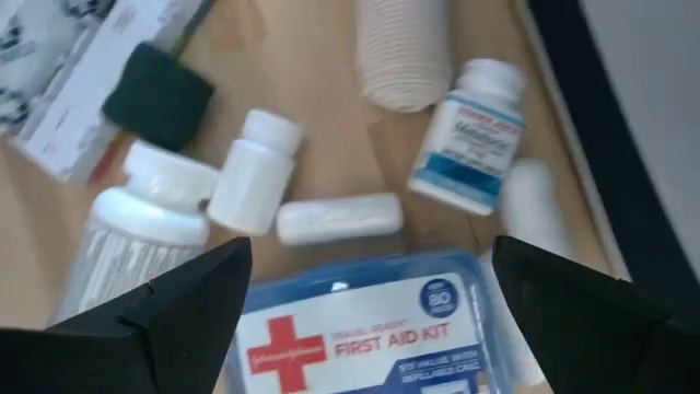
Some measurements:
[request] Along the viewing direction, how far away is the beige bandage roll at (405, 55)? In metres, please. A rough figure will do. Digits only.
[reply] 0.20
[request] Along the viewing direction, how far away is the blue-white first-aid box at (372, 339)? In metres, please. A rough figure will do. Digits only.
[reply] 0.19
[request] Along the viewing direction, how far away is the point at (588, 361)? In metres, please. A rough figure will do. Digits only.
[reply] 0.07
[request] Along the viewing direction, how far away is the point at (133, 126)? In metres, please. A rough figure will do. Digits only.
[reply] 0.21
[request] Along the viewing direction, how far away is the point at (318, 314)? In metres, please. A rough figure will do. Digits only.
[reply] 0.19
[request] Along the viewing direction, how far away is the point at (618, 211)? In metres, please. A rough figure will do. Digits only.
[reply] 0.22
